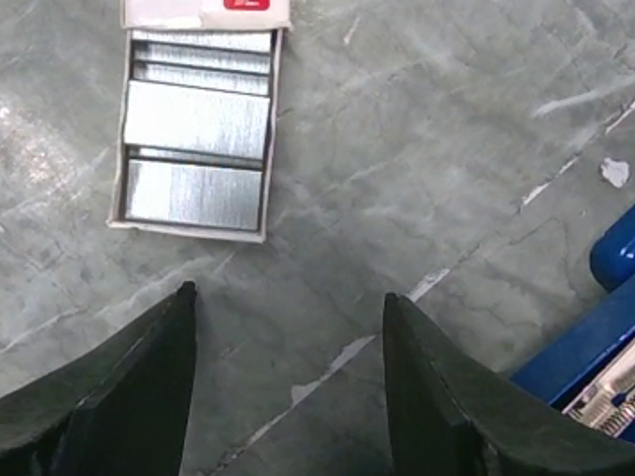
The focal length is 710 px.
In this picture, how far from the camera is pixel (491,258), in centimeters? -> Depth: 16 cm.
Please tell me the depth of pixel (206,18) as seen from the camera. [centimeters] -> Looks like 13 cm.
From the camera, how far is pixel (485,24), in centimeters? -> Roughly 15 cm from the viewpoint.
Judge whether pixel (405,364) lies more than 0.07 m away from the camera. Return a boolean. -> True
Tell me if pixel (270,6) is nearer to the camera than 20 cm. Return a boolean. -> True
